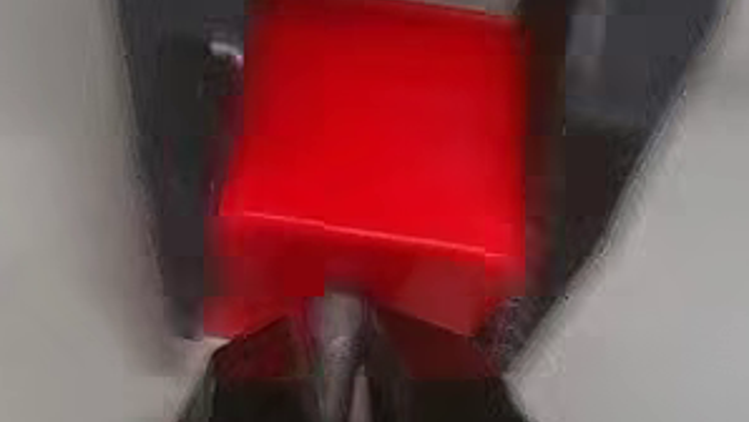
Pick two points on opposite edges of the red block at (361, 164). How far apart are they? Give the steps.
Real span ≈ 2.7 cm
Opposite edges: (229, 156), (523, 175)
Apparent span = √((523 − 229)² + (175 − 156)²) = 295 px
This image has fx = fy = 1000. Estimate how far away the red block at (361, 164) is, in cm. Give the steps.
Depth = focal length × real span / apparent span = 1000 × 2.7 / 295 = 9.2 cm
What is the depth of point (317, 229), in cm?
8.8
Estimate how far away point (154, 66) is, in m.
0.089
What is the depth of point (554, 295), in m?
0.093
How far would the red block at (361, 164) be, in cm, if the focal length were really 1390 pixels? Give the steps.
Depth = focal length × real span / apparent span = 1390 × 2.7 / 295 = 12.7 cm
